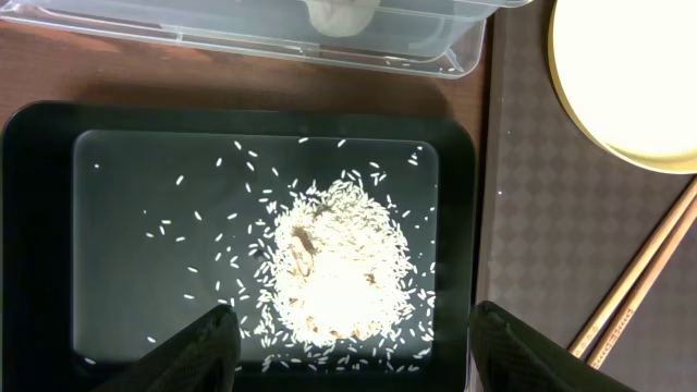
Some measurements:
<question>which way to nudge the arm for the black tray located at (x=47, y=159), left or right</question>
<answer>left</answer>
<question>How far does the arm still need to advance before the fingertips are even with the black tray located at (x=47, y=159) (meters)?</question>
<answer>approx. 0.131 meters</answer>
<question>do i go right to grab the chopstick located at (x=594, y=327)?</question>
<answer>yes</answer>
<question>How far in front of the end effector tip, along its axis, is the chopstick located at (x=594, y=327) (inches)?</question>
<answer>approx. 4.7 inches</answer>
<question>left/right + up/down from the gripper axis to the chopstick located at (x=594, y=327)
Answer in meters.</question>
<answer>right by 0.180 meters / down by 0.129 meters</answer>
